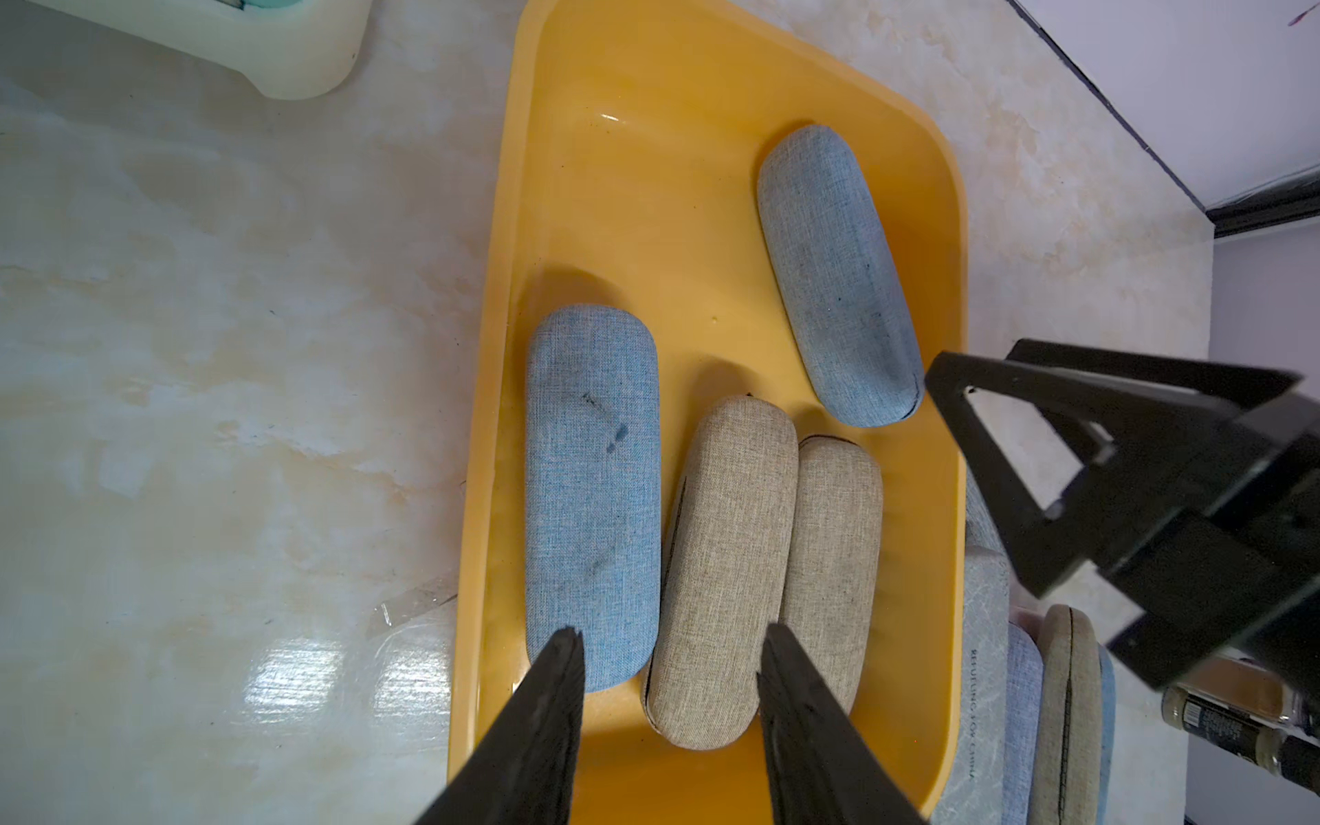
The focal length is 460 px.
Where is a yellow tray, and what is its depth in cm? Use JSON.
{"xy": [657, 95], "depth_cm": 23.4}
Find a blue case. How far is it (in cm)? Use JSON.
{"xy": [593, 373], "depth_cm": 19.5}
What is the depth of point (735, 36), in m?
0.206
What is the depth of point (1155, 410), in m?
0.124
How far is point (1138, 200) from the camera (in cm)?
51.5
